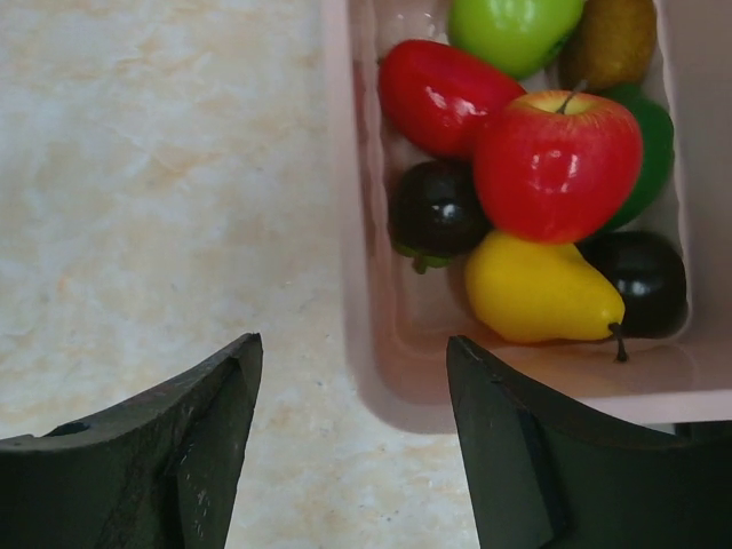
Q: How far should I advance the hand so its fingertips are level with the golden rough fruit at [609, 52]? Answer in a sentence.
A: The approach depth from the fingertips to the golden rough fruit at [609, 52] is about 19.3 centimetres.
Q: Which way is the food at [517, 34] from the gripper, left or right? Answer in a sentence.
A: To center on the food at [517, 34], the arm must translate right.
Q: how far till the fingertips are even with the red fruit at [555, 174]
Answer in a sentence.
A: Along where the gripper points, the separation between its tips and the red fruit at [555, 174] is 8.9 centimetres.
Q: Measure the sideways offset of the golden rough fruit at [609, 52] from the jaws. Answer in a sentence.
A: To line the gripper up with the golden rough fruit at [609, 52], it needs to move 15.0 centimetres right.
Q: Going 15 centimetres along the direction the fingers point: short of the food at [517, 34] still? Write 1 for yes and 0 for no.
A: 1
Q: how much do we shift the wrist sideways to center the fingers on the red fruit at [555, 174]
Answer in a sentence.
A: The off-center distance of the red fruit at [555, 174] from the gripper centerline is 9.2 centimetres right.
